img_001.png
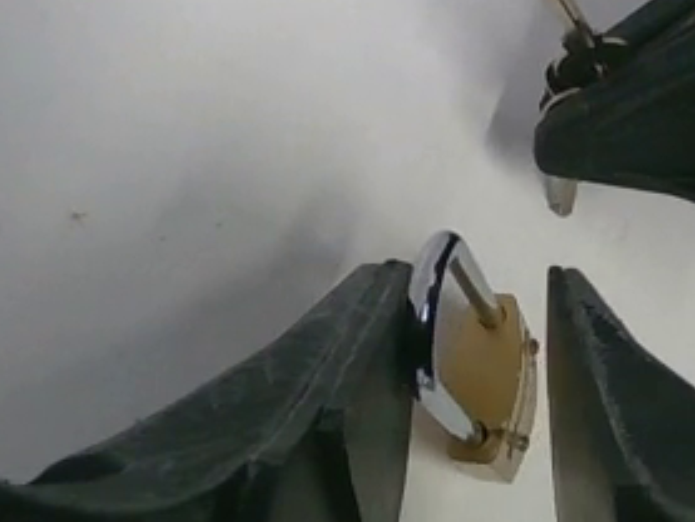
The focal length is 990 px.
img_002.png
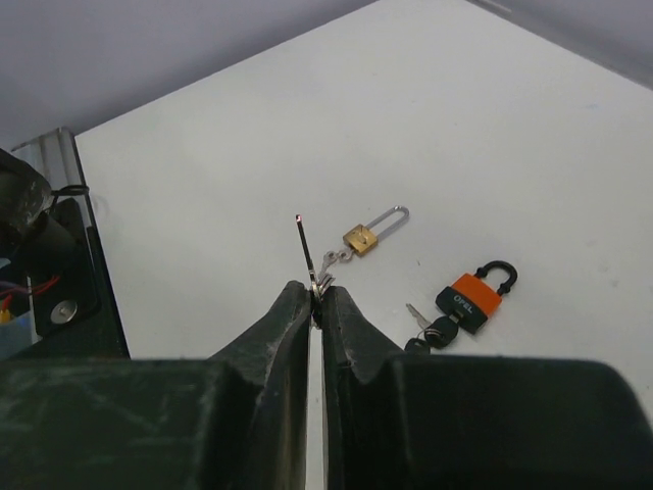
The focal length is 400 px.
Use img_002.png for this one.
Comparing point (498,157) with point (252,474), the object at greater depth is point (498,157).
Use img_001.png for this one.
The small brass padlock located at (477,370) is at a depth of 0.168 m.
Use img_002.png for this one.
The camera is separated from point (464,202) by 0.450 m.
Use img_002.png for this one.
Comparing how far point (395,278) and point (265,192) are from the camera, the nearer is point (395,278).
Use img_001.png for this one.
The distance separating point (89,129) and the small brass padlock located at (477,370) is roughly 0.073 m.
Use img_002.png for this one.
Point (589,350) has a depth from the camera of 0.340 m.
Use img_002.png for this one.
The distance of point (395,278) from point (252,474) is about 0.374 m.
